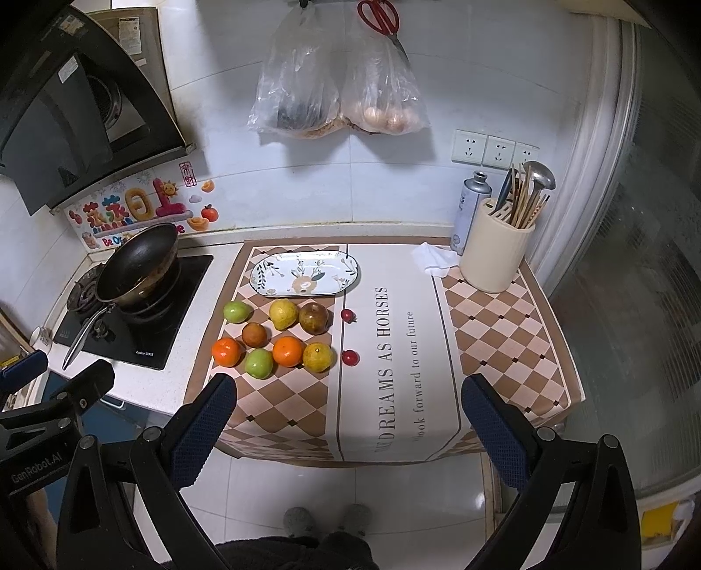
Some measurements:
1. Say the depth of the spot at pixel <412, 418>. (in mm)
443 millimeters
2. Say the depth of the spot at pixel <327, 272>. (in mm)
684 millimeters
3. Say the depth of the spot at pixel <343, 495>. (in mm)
920 millimeters
